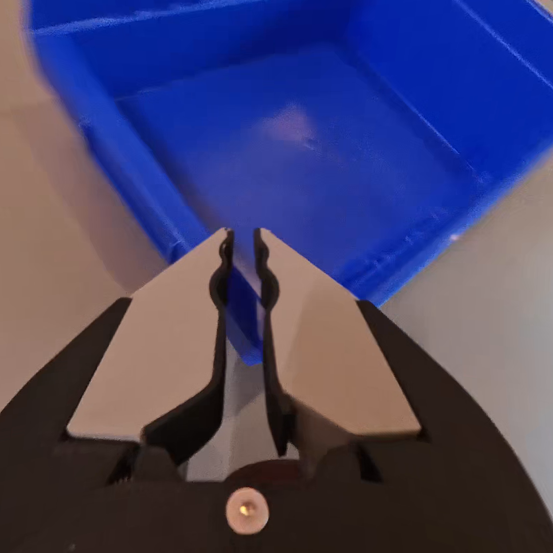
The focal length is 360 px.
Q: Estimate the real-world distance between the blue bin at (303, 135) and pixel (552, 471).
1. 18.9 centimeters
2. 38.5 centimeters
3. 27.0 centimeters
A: 3
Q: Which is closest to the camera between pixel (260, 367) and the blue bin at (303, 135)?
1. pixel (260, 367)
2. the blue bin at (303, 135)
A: 1
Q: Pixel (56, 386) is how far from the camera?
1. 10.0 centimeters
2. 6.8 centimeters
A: 2
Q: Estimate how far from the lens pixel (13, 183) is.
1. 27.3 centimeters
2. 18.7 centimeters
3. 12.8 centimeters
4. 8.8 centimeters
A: 2
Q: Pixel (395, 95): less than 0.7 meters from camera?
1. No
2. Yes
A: 2
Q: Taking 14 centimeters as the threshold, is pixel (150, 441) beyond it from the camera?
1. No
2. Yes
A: 1
